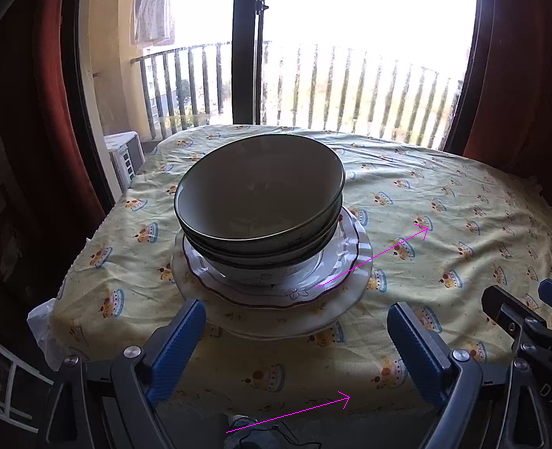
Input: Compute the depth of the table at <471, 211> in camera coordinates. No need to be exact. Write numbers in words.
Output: thirty-seven centimetres
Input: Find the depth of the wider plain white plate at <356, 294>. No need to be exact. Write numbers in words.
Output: twenty centimetres
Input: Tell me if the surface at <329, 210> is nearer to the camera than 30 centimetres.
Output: yes
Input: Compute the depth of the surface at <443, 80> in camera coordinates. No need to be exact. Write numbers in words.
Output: fifty-nine centimetres
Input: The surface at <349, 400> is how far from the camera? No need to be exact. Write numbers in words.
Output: seventeen centimetres
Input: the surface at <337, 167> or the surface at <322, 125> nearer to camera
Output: the surface at <337, 167>
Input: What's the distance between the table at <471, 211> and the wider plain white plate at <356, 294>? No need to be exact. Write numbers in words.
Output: thirty-seven centimetres
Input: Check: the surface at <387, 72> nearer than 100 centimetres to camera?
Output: yes
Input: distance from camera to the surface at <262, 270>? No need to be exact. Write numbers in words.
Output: fifteen centimetres
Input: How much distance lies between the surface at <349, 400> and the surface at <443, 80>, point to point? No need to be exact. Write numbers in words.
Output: ninety-three centimetres
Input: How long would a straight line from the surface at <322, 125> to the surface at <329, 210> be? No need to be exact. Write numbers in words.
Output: seventy-five centimetres
